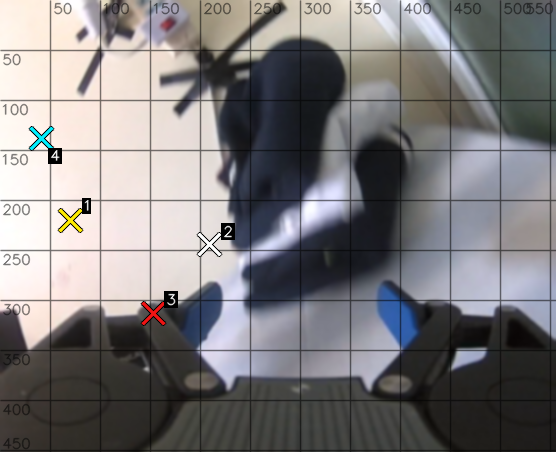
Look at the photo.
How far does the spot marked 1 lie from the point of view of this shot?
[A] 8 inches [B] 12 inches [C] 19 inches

[C] 19 inches

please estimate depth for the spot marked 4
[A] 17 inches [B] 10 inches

[A] 17 inches

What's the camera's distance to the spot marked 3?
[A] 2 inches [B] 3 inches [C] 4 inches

[C] 4 inches

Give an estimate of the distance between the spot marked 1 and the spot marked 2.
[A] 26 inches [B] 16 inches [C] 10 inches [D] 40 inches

[C] 10 inches

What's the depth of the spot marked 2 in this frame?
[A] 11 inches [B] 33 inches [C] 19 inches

[C] 19 inches

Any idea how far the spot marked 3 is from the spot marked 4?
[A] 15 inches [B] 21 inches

[B] 21 inches

